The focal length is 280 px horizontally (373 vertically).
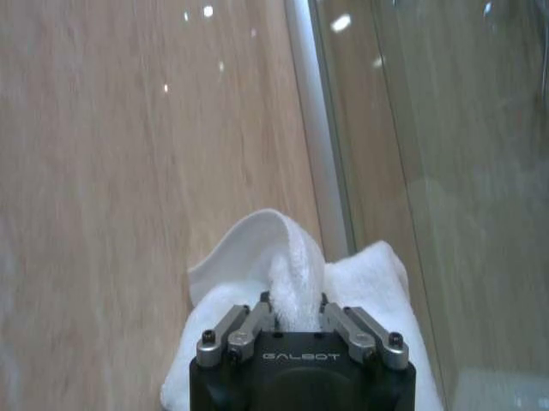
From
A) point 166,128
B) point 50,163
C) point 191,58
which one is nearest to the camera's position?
point 50,163

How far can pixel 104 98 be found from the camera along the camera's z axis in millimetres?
220

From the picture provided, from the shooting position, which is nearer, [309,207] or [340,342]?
[340,342]

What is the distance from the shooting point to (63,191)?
0.192m

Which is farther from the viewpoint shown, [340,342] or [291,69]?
[291,69]

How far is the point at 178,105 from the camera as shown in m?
0.271

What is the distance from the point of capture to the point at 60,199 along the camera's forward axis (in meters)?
0.190

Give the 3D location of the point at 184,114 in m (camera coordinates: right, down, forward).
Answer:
(-0.092, -0.068, 0.274)

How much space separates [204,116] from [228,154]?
0.129 ft

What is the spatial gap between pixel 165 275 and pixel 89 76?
131 millimetres

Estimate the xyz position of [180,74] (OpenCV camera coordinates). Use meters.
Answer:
(-0.097, -0.099, 0.278)

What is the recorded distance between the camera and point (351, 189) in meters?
0.366

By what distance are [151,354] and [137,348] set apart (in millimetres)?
12

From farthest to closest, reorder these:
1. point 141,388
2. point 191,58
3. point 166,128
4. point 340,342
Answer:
point 191,58 → point 166,128 → point 141,388 → point 340,342

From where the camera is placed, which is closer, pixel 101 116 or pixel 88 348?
pixel 88 348

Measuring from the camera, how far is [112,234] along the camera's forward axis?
21.2cm

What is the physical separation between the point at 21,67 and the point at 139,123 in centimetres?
7.6

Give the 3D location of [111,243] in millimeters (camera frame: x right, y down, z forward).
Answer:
(-126, 21, 210)

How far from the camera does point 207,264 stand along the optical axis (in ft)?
0.804

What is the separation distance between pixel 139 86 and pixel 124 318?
0.479 ft

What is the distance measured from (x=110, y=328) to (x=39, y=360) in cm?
3.9

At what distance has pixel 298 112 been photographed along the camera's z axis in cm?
43.1

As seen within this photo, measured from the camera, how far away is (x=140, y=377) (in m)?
0.212
